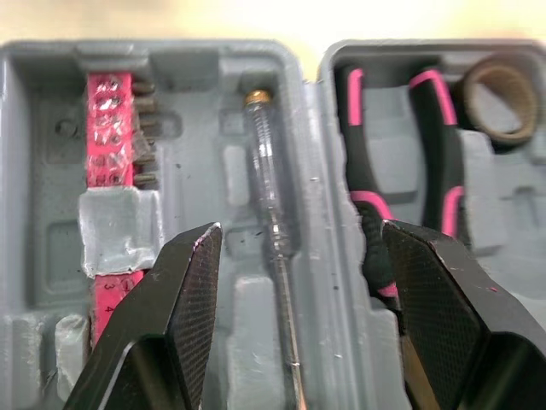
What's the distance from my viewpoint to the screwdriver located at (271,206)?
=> Approximately 0.13 metres.
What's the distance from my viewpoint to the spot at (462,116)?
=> Approximately 0.16 metres.
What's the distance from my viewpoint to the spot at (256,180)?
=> Approximately 0.14 metres.
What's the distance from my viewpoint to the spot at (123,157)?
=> Approximately 0.12 metres.
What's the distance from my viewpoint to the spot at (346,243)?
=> Approximately 0.13 metres.
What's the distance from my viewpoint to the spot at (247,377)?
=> Approximately 0.12 metres.
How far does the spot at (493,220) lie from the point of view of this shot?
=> The depth is 0.15 metres.
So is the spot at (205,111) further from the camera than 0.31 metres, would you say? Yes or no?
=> no
